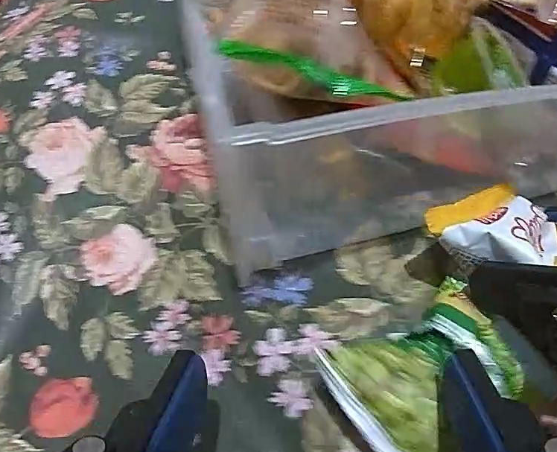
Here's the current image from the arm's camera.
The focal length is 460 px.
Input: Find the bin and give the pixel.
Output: (400, 177)
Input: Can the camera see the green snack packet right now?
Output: Yep.
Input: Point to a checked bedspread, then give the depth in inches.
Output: I don't see a checked bedspread.
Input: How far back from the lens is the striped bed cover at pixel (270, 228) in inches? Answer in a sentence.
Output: This image doesn't seem to have a striped bed cover in it.
